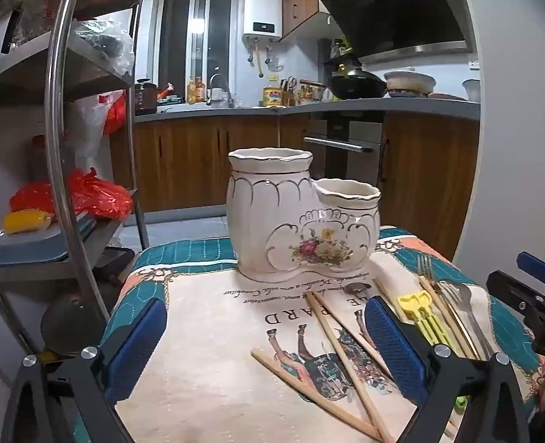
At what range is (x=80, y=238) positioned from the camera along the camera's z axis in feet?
1.126

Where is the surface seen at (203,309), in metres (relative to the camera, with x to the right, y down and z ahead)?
(-0.064, 0.081, 0.212)

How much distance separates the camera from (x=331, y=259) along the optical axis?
0.258 meters

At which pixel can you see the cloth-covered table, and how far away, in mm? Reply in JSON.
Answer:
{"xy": [203, 402], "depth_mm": 124}

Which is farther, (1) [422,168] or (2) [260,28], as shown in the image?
(2) [260,28]

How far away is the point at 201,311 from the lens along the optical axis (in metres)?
0.210

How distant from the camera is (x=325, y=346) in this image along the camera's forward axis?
0.176 m

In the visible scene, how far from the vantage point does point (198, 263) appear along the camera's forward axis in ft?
0.929

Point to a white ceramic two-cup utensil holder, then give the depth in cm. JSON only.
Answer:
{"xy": [299, 219], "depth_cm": 23.2}

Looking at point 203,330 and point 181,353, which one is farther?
point 203,330

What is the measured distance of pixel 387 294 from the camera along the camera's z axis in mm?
236

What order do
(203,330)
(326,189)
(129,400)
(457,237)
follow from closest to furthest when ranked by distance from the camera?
(129,400), (203,330), (326,189), (457,237)

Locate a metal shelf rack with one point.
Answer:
[55, 139]

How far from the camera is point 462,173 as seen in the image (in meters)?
0.473

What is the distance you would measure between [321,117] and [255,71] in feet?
4.035

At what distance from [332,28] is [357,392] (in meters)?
2.078

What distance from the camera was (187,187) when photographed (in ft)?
5.385

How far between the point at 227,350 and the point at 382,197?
77.4 cm

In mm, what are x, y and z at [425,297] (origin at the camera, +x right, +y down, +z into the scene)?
(168, 80, 221)

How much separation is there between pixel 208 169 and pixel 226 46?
4.385ft
